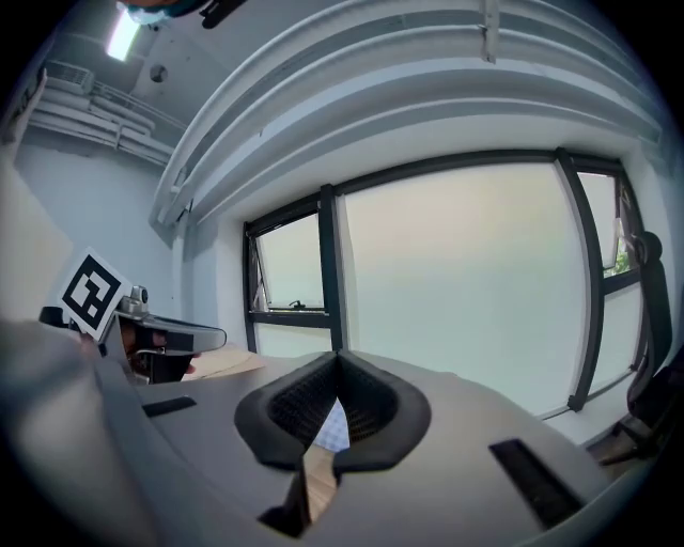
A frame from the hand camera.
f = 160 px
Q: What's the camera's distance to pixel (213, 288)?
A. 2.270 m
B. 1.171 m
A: B
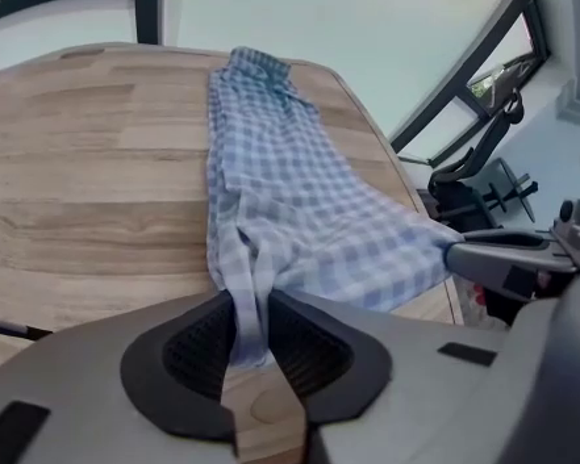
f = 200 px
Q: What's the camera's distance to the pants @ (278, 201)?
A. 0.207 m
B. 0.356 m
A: A
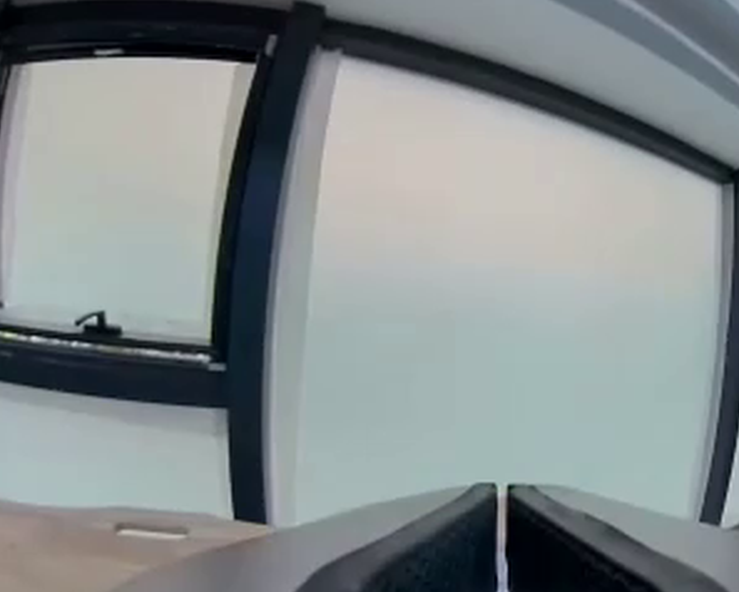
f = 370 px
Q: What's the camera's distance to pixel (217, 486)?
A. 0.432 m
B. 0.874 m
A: B
